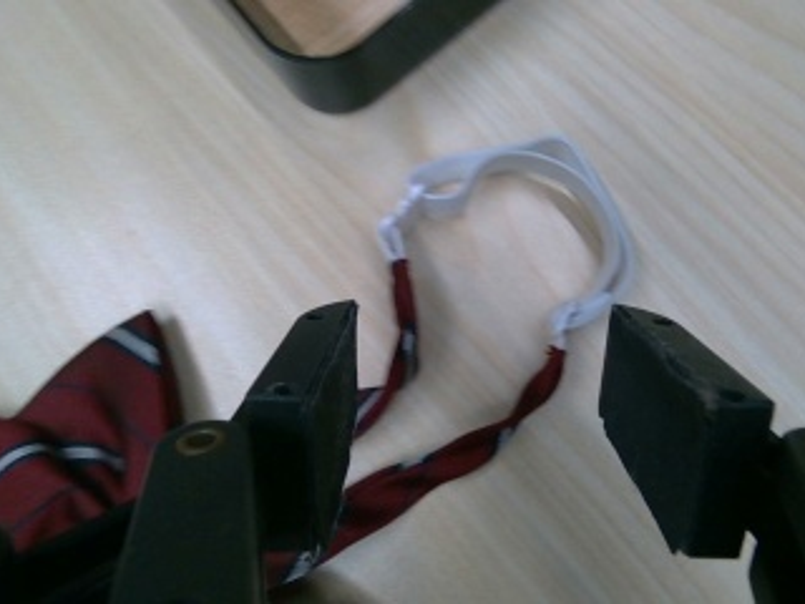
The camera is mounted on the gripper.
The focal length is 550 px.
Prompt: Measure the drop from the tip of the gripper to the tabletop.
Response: The tips are 0.046 m up.

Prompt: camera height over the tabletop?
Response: It's 0.158 m up.

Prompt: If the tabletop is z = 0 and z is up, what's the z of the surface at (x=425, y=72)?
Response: It's 0.000 m up.

